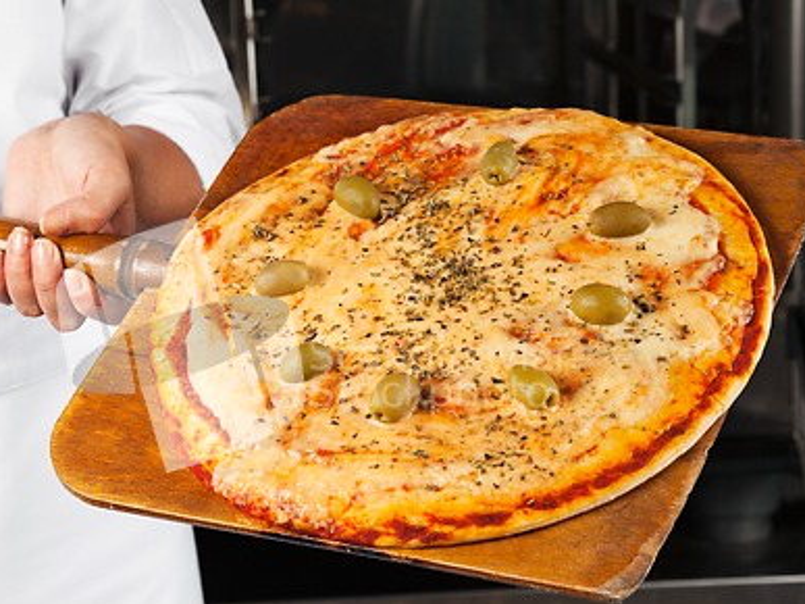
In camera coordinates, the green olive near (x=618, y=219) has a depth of 115.3 centimetres.
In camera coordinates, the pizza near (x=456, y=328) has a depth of 112.9 centimetres.
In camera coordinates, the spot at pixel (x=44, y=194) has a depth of 132.5 centimetres.
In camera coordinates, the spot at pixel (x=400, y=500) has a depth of 106.3 centimetres.
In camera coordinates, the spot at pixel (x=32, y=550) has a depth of 143.2 centimetres.
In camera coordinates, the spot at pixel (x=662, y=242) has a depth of 115.9 centimetres.
